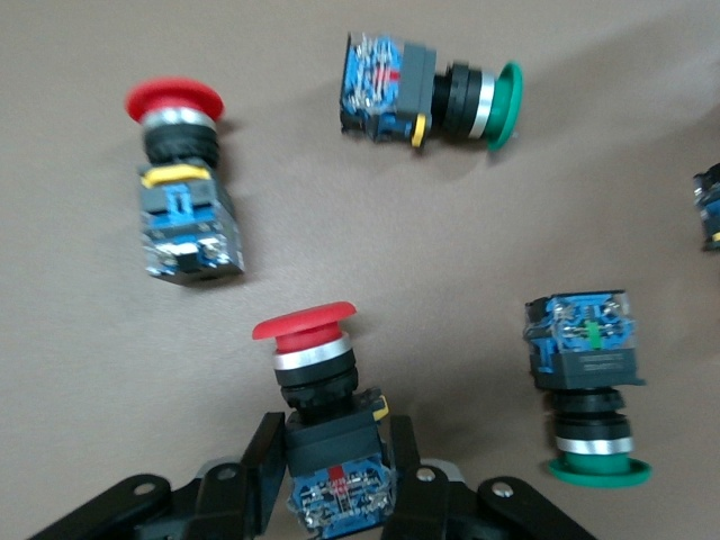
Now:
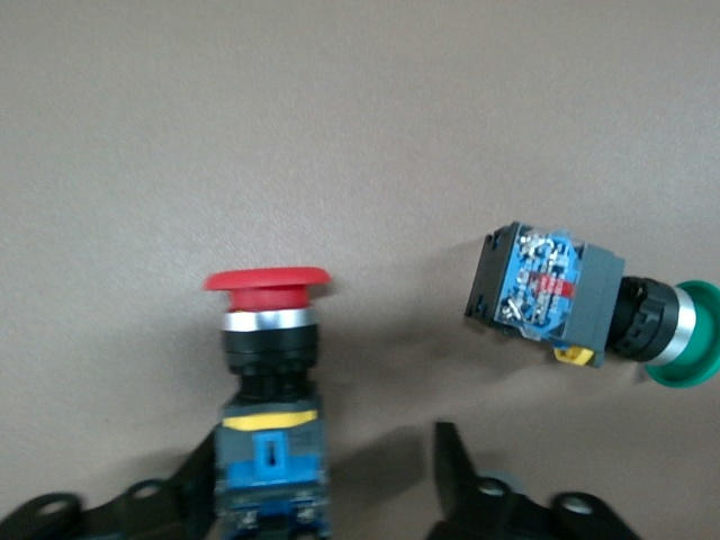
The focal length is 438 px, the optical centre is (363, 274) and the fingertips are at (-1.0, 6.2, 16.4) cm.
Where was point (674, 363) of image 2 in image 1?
[490, 128]
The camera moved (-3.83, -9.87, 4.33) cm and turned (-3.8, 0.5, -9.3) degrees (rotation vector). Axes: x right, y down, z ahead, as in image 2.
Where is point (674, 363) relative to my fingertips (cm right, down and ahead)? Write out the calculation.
In image 1: (490, 128)
Lens distortion: small
With the camera's turn undone = (490, 128) rotated by (3.8, -0.5, 9.3) degrees = (513, 118)
Shift in y = 118 - 363 = -245 px
Pixels from centre = 118 - 274 = -156 px
Depth = (focal length * move down - pixels from centre * move ahead) / shift = (438 * (-9.87) - (-156) * 4.33) / (-245) = (-4323.06 - (-675.48)) / (-245) = -3647.58 / (-245) = 14.9 cm
Right of the camera = (x - centre x) * depth / focal length = (674 - 363) * 14.9 / 438 = 10.6 cm
Down from the camera = (y - centre y) * depth / focal length = (363 - 274) * 14.9 / 438 = 3.0 cm
Offset = (right, down, depth) - fingertips = (10.6, 3.0, 14.9) - (-1.0, 6.2, 16.4) = (11.6, -3.2, -1.5) cm
Between the fingers? no
